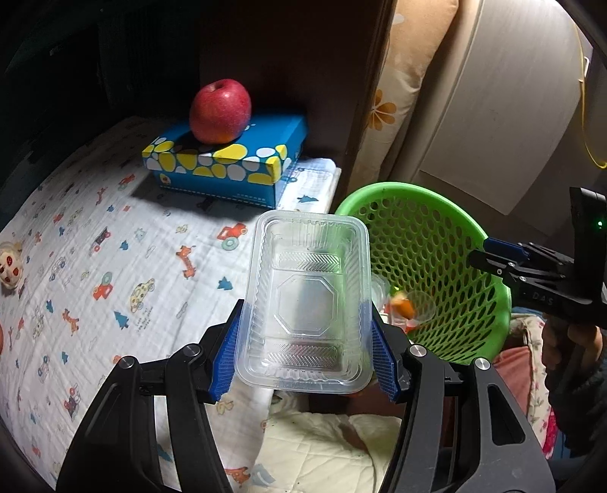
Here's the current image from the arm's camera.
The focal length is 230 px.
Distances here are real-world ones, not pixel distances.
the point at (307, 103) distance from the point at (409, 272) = 0.356m
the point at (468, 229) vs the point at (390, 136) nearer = The point at (468, 229)
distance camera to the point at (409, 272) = 0.421m
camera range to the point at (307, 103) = 0.330m
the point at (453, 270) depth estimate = 0.336m
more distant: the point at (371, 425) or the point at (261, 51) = The point at (371, 425)
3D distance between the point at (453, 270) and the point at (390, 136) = 0.467m
